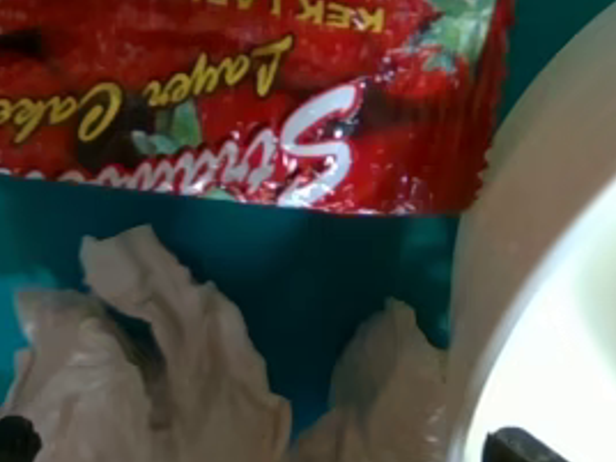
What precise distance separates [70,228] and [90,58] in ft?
0.111

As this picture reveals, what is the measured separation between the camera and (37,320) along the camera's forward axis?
0.375 ft

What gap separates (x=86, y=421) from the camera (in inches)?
4.30

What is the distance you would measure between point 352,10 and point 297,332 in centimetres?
5.9

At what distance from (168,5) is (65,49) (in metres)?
0.014

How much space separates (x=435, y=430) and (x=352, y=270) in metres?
0.028

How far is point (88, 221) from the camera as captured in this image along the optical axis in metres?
0.115

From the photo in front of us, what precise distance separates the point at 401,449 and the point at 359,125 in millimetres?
47

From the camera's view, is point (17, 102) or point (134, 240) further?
point (134, 240)

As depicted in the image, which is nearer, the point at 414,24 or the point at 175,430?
the point at 414,24

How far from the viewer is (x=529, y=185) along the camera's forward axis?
9.3cm

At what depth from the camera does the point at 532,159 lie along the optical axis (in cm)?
9.5

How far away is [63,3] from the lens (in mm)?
88

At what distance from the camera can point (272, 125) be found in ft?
0.313

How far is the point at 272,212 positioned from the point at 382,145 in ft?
0.084

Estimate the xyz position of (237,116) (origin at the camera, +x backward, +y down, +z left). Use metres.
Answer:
(-0.095, -0.015, 0.009)

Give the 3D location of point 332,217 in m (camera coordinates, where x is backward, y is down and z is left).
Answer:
(-0.116, -0.002, -0.004)

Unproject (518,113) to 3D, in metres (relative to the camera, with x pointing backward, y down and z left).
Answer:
(-0.104, -0.016, -0.029)

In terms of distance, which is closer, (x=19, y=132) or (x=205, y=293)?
(x=19, y=132)

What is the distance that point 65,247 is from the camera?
11.8cm

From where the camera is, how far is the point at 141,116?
9.4 centimetres
